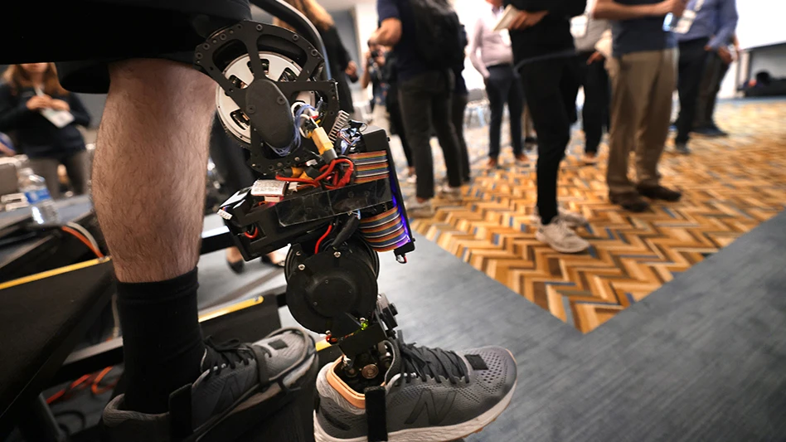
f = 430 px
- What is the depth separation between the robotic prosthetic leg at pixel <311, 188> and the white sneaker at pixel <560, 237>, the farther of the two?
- roughly 87.8 centimeters
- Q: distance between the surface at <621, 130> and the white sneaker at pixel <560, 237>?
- roughly 55.5 centimeters
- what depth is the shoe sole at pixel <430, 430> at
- roughly 64.7 centimeters
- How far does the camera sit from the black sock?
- roughly 61.3 centimeters
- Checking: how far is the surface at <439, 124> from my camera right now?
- roughly 201.5 centimeters
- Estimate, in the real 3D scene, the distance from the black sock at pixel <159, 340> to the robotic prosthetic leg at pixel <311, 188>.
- roughly 32.1 centimeters
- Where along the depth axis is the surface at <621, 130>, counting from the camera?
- roughly 163.6 centimeters
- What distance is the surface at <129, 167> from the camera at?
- roughly 59.5 centimeters
